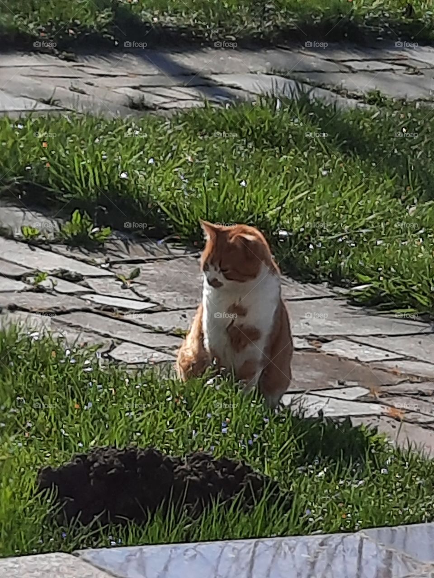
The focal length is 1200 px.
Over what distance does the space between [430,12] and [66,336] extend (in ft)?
22.7

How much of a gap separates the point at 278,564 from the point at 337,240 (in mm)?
3338

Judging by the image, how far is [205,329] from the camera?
13.8 feet

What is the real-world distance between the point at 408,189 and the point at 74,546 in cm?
416

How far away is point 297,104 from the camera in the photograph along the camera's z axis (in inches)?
292

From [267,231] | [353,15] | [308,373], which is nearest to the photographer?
[308,373]

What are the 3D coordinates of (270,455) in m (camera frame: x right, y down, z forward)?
(0.16, 0.51, 3.70)

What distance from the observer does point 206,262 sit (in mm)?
4188

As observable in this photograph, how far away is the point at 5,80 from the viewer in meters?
7.71

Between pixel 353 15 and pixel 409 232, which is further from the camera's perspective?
pixel 353 15

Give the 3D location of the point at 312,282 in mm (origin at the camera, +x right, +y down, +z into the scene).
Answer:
(453, -31, 5715)

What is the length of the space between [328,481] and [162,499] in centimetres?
61

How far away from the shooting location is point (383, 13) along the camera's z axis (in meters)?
10.3

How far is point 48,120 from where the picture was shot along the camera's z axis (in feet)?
22.1

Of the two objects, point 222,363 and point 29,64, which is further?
point 29,64

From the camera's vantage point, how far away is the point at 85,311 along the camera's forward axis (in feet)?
16.7

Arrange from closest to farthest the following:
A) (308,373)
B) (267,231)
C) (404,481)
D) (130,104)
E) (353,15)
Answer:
(404,481)
(308,373)
(267,231)
(130,104)
(353,15)

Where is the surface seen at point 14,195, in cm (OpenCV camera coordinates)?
(-103, -48, 614)

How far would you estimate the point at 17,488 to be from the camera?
3240 mm

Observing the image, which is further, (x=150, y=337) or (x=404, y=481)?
(x=150, y=337)

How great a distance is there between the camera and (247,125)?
280 inches

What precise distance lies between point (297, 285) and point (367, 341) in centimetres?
64

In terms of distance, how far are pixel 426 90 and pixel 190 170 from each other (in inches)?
124
